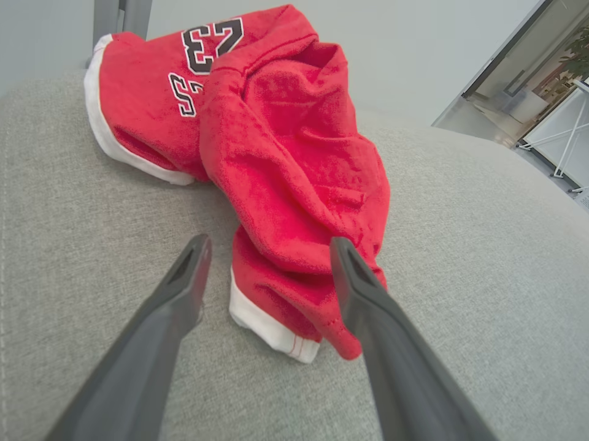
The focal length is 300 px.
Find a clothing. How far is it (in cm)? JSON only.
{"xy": [219, 101], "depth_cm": 13.1}
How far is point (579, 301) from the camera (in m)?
0.299
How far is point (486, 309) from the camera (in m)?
0.216
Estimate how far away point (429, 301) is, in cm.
19.6
